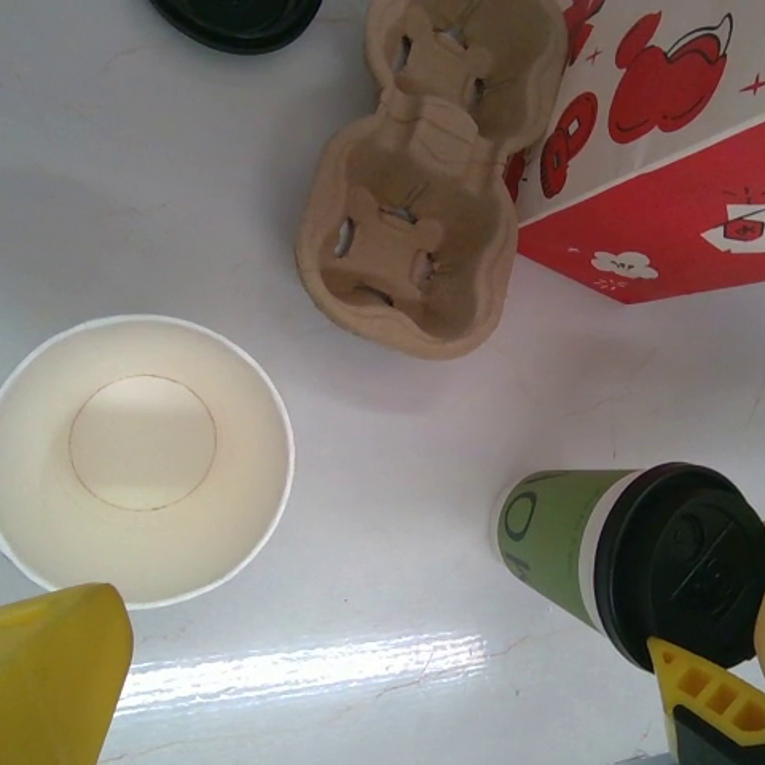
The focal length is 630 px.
Query: Compared with the right side of the image, does the left side show less or more of the cup?
Result: less
Query: Do you agree or disagree: the gripper isn't to the right of the cup in the wrist camera image.
Result: agree
Query: Is the black lid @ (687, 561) in the direction the gripper goes when it moves left in the camera image?
Result: no
